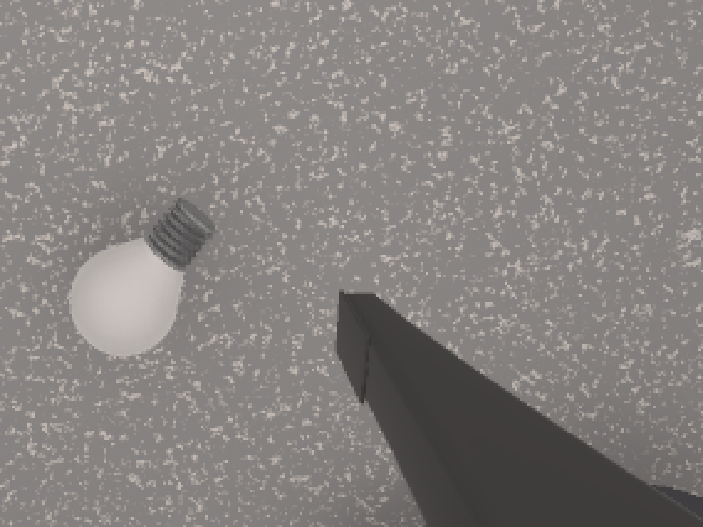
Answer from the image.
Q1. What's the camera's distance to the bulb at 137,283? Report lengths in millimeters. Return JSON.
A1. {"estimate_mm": 171}

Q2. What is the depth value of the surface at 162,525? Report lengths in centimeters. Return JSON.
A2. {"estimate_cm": 21.9}

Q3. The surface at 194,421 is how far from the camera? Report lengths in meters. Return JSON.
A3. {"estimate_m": 0.211}

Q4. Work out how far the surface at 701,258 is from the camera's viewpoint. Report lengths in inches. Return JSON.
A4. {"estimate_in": 8.9}

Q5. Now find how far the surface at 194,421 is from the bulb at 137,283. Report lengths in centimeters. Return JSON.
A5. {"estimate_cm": 5.3}

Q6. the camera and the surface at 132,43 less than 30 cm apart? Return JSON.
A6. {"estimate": true}

